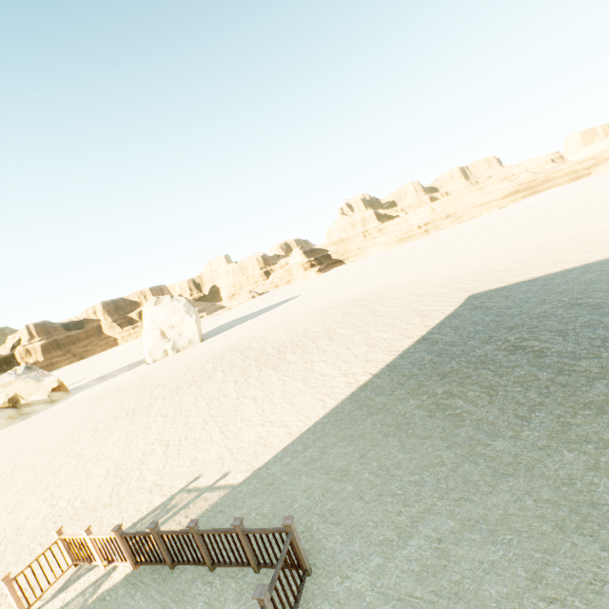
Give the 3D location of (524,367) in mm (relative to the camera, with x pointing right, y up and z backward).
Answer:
(6047, -1737, -8359)

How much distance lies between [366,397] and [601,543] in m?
6.18

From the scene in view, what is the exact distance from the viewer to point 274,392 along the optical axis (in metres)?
13.1

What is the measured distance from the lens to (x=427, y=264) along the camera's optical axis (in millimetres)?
33469

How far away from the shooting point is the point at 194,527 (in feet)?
18.1

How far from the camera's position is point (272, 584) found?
411 centimetres

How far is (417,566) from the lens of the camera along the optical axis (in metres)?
4.50

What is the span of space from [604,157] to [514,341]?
88.7 m

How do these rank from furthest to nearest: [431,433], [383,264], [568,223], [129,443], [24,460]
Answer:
[383,264] > [568,223] > [24,460] > [129,443] > [431,433]

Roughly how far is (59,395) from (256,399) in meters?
31.4

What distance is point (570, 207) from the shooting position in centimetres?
3650

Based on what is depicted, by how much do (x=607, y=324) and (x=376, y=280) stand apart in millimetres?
26765

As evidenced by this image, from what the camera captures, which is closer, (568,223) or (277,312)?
(568,223)

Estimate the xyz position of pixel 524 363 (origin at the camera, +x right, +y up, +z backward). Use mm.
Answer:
(6206, -1649, -8578)

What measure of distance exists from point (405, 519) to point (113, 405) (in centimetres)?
2221

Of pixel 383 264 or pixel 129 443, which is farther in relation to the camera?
pixel 383 264

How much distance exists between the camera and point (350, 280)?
4528 centimetres

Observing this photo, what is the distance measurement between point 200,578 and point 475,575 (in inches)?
184

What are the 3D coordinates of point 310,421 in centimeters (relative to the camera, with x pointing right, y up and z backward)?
(20, -370, -967)

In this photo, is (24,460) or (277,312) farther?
(277,312)

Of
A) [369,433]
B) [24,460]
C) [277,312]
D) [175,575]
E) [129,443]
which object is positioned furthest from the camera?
[277,312]

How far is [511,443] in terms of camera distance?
6.04 metres

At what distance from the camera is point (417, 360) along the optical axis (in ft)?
36.7
